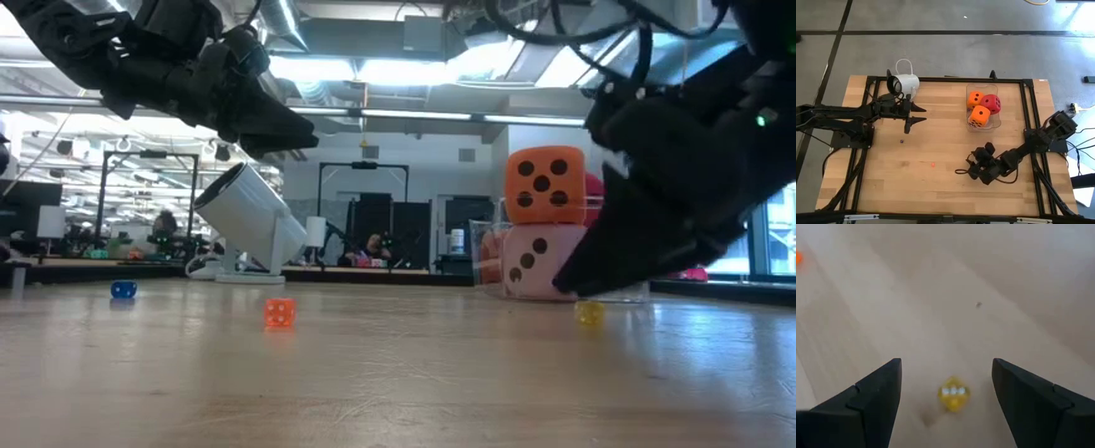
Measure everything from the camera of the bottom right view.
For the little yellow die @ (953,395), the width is 17 mm.
